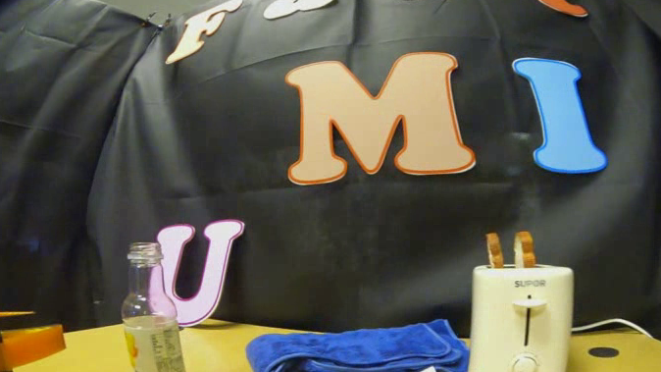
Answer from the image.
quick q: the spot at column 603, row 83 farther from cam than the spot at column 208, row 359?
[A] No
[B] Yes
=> [B] Yes
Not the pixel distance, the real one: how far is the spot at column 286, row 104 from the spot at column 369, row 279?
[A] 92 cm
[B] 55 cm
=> [B] 55 cm
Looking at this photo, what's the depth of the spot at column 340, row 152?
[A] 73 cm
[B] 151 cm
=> [A] 73 cm
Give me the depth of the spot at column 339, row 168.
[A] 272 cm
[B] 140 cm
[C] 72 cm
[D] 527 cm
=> [C] 72 cm
